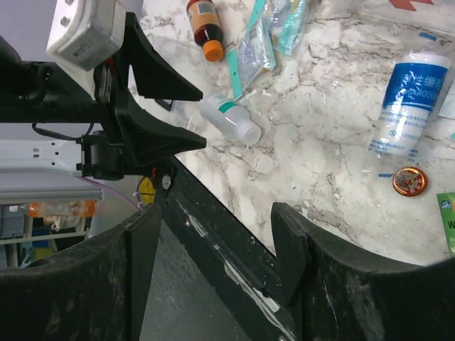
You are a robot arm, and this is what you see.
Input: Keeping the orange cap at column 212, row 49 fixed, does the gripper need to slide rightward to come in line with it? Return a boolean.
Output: false
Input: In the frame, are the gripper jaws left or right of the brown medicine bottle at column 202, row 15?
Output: right
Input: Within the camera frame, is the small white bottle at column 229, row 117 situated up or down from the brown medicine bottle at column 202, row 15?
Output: down
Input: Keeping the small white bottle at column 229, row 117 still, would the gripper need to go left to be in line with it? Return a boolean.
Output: false
